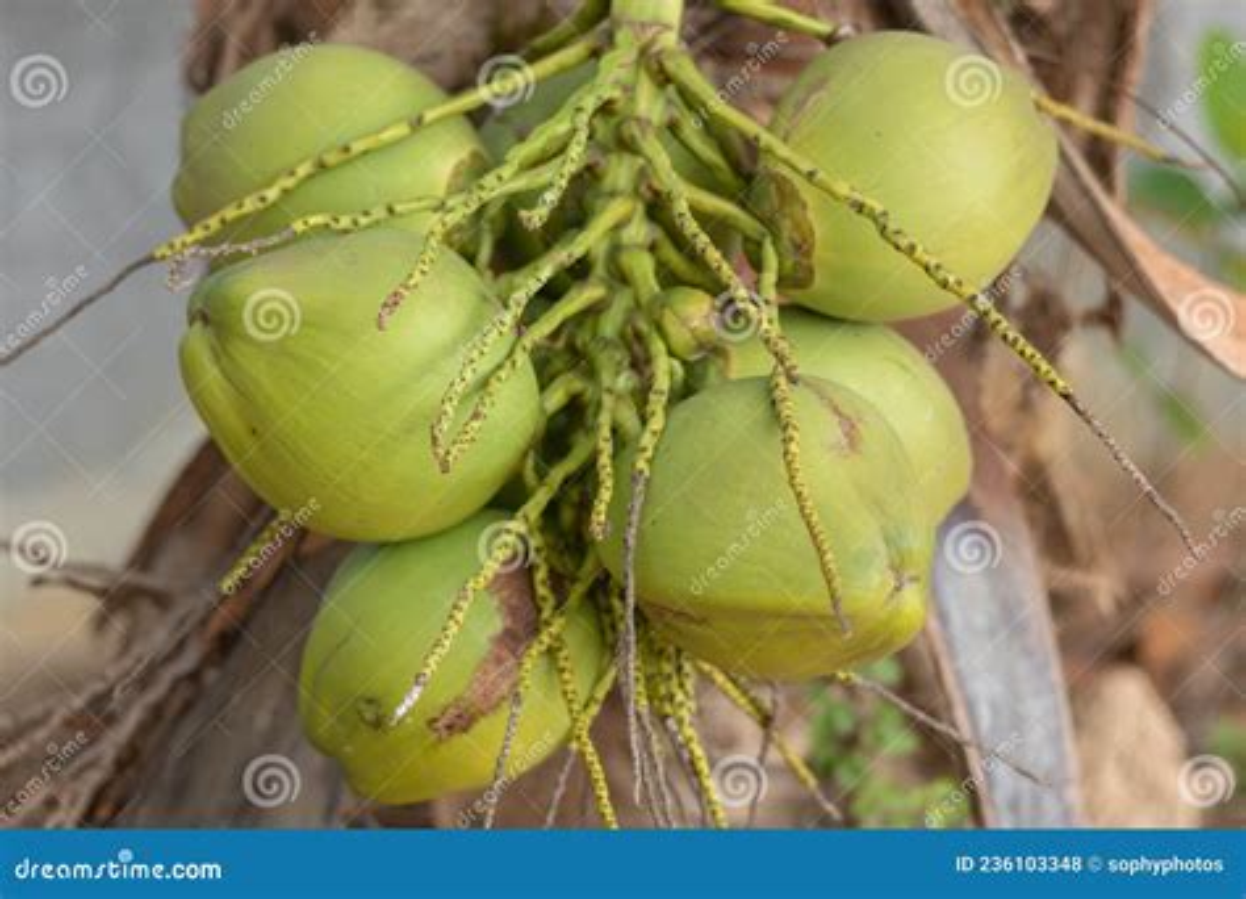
Can I get the width of the young coconut seen at <350, 385> in meters?
0.17 meters

How far does the camera sit from the young coconut seen at <350, 385> in meters?
1.64 meters

